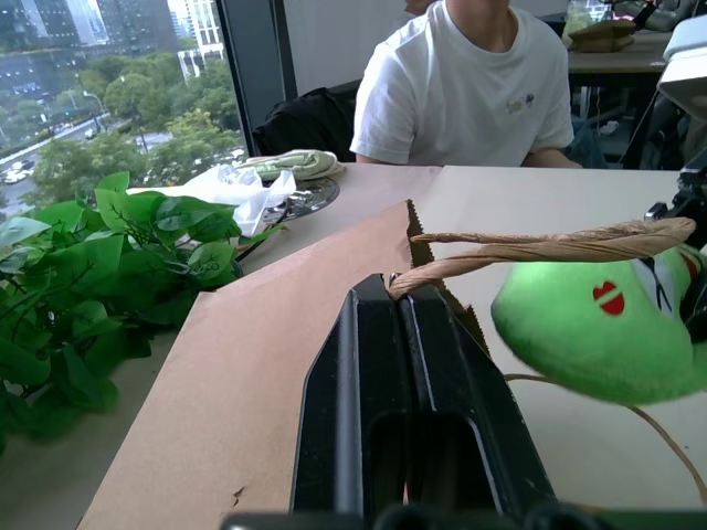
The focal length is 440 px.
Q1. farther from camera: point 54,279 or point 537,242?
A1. That would be point 54,279.

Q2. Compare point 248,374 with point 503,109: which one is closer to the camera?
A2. Point 248,374.

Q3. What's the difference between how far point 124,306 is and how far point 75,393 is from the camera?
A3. It's 6.2 cm deeper.

